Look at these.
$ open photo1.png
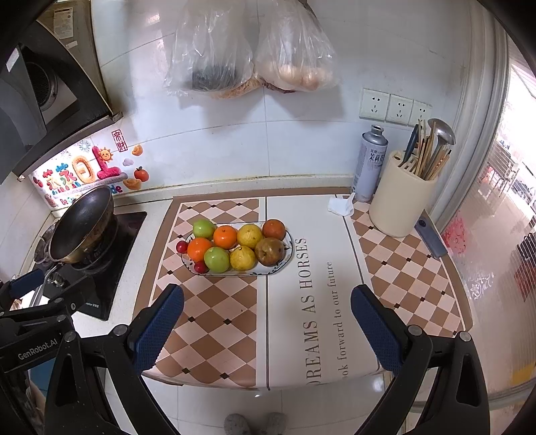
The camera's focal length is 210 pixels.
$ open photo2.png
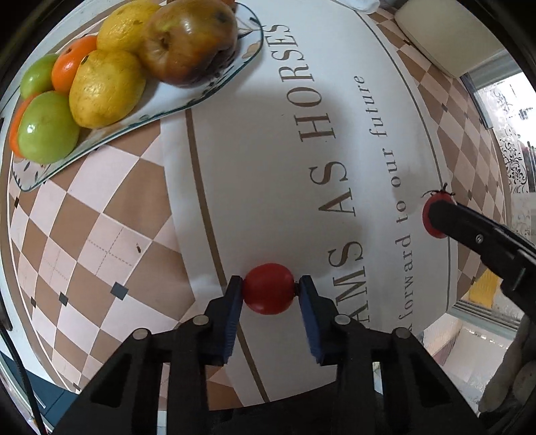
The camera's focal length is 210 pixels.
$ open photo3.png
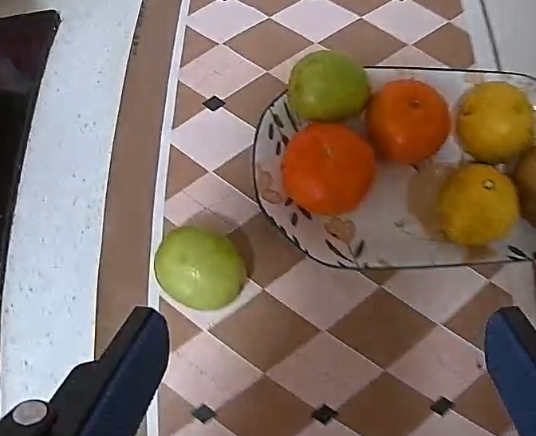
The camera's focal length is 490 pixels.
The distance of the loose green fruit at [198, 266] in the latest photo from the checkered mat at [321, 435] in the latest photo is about 5.6 inches.
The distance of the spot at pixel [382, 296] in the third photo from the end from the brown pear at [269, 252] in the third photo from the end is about 11.1 inches.
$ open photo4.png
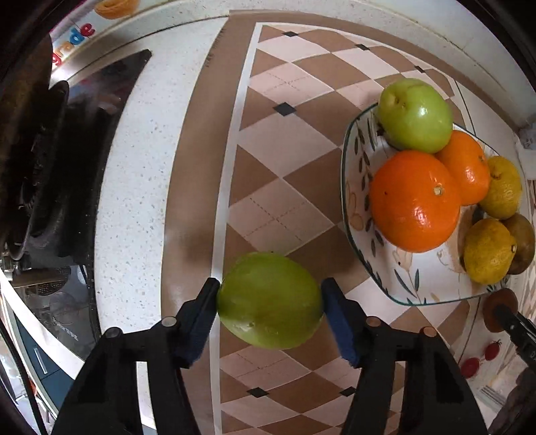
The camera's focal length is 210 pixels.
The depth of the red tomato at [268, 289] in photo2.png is 4.5 inches.
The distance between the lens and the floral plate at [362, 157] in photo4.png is 4.9 inches.
